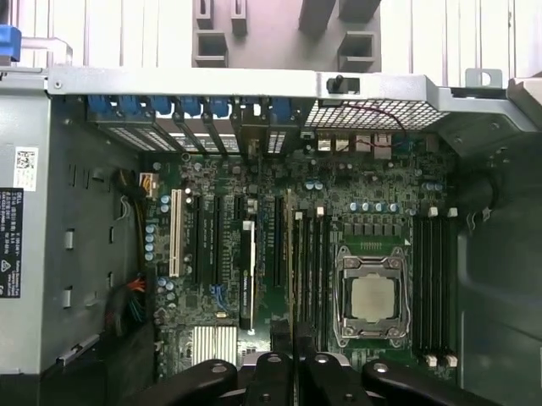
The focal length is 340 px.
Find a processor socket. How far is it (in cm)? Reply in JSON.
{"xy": [371, 309], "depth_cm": 33.5}
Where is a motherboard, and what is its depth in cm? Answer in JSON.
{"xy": [332, 243], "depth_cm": 34.4}
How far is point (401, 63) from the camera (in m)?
0.373
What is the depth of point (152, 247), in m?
0.335
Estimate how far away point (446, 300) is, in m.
0.342
